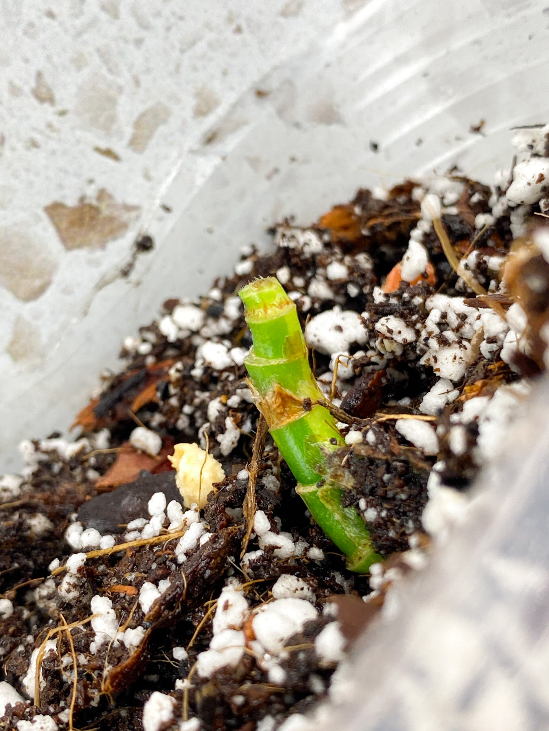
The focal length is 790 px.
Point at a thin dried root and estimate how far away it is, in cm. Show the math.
Location: (253, 481)
Opposite edges: (241, 557), (262, 415)
Span in pixels = sqrt((262 - 241)^2 + (557 - 415)^2) = 144 px
Real span ≈ 2.3 cm
Depth = focal length * real span / span in pixels = 790 * 2.3 / 144 = 12.6 cm
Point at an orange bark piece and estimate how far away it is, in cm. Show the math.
Location: (134, 465)
Opposite edges: (95, 484), (173, 447)
Span in pixels = sqrt((173 - 95)^2 + (484 - 447)^2) = 86 px
Real span ≈ 1.7 cm
Depth = focal length * real span / span in pixels = 790 * 1.7 / 86 = 15.6 cm
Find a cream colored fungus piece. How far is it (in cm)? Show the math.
Location: (195, 474)
Opposite edges: (187, 444), (204, 507)
Span in pixels = sqrt((204 - 187)^2 + (507 - 444)^2) = 65 px
Real span ≈ 1.1 cm
Depth = focal length * real span / span in pixels = 790 * 1.1 / 65 = 13.4 cm
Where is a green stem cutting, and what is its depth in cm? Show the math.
Location: (300, 417)
Opposite edges: (254, 281), (357, 571)
Span in pixels = sqrt((357 - 254)^2 + (571 - 281)^2) = 308 px
Real span ≈ 4.5 cm
Depth = focal length * real span / span in pixels = 790 * 4.5 / 308 = 11.5 cm
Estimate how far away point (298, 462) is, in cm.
11.6
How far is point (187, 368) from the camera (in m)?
0.162
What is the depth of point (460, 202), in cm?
15.3
